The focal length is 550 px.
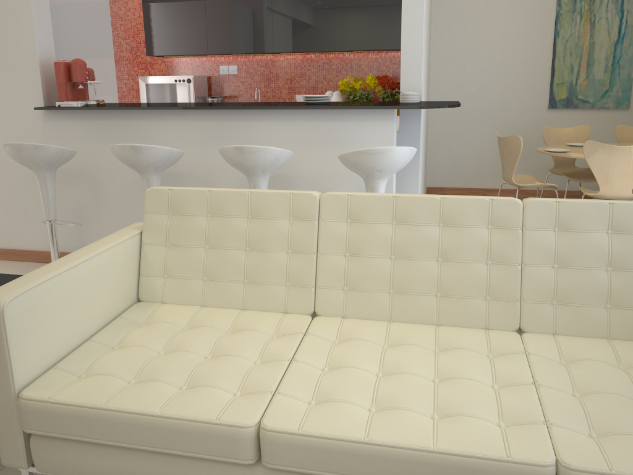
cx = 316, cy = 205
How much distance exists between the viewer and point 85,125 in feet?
13.0

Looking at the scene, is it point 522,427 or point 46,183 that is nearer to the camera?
point 522,427

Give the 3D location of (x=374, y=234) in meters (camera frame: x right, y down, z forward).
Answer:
(0.23, 0.12, 2.17)

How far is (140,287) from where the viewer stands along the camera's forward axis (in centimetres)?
237

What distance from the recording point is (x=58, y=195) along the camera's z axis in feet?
13.6

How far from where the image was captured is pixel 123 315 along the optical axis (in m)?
2.24

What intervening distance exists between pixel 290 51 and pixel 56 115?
3.00 meters

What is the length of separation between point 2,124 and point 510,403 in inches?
159

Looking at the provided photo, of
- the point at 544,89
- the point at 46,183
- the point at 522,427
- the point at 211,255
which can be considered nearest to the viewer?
the point at 522,427

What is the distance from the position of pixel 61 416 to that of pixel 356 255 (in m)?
1.16

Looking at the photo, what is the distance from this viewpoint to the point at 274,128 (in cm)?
367

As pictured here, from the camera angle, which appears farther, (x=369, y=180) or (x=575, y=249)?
(x=369, y=180)

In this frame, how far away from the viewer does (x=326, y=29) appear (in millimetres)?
6139

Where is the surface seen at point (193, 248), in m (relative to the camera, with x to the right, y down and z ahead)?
(-0.52, 0.18, 2.33)

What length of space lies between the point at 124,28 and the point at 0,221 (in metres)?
3.62

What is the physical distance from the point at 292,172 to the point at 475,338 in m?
2.00

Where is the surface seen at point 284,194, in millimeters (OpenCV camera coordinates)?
(-131, -44, 2258)

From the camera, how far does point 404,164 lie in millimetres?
3109

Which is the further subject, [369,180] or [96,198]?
[96,198]

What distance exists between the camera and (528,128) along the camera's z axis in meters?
6.24

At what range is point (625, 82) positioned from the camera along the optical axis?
19.4ft

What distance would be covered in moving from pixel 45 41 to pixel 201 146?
1433 millimetres

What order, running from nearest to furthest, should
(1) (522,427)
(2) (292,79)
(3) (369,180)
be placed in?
(1) (522,427), (3) (369,180), (2) (292,79)
